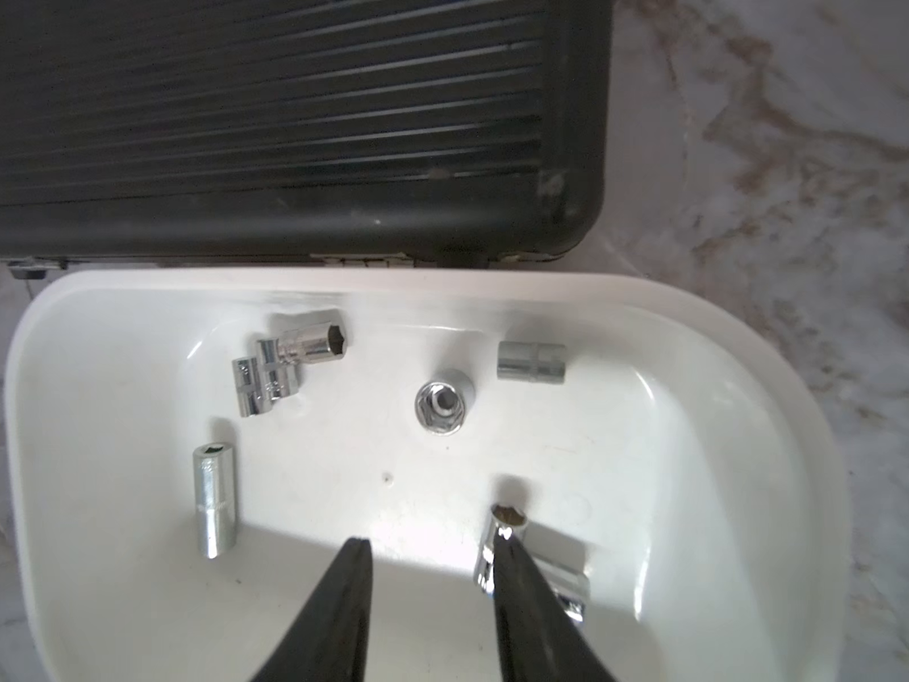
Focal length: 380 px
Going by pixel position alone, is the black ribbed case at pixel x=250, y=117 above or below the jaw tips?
above
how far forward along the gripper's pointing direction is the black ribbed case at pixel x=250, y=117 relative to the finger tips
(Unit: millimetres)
58 millimetres
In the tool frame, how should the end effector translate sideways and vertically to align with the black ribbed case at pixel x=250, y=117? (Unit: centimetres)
left 5.2 centimetres / up 9.2 centimetres
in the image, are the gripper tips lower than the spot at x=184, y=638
no
